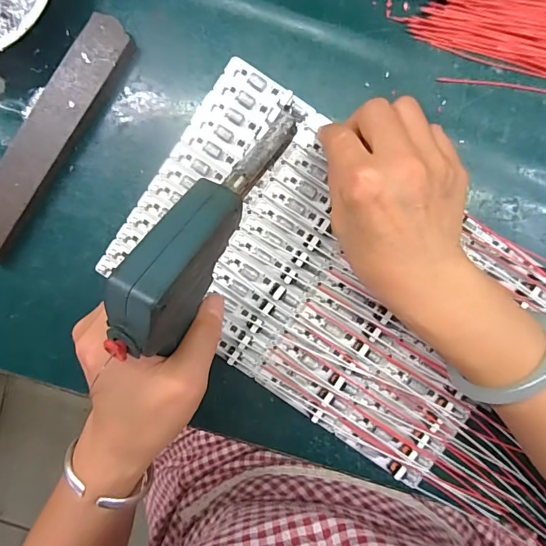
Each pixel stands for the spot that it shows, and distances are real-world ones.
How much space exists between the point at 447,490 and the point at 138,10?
17.18 inches

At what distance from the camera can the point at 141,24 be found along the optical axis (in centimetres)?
30.3

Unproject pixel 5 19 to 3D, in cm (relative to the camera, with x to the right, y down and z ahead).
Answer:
(-19.8, -18.8, 29.0)

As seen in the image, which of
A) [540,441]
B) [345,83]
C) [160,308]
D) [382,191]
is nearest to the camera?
[160,308]

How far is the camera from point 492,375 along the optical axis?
25.4cm

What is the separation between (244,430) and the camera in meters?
0.341

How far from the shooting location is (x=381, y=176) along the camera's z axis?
0.741 feet

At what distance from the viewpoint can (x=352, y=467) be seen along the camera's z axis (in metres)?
0.343

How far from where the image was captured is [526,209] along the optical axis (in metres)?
0.326

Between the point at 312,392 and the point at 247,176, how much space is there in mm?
179

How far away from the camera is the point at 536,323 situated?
10.39 inches

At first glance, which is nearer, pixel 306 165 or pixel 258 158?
pixel 258 158

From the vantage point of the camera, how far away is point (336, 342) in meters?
0.320

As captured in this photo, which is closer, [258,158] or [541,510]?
[258,158]

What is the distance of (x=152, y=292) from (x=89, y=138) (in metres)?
0.199

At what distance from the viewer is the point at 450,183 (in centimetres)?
24.1

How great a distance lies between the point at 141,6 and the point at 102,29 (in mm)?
38

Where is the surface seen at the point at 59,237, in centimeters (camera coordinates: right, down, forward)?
(-17.1, -2.9, 32.1)

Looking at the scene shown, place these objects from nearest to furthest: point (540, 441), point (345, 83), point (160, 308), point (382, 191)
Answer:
point (160, 308)
point (382, 191)
point (540, 441)
point (345, 83)

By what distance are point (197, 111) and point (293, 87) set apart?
0.074 meters

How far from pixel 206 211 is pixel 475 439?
28.0 centimetres

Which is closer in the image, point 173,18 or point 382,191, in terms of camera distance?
point 382,191

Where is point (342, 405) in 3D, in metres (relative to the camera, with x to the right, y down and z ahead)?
(0.052, 0.101, 0.329)
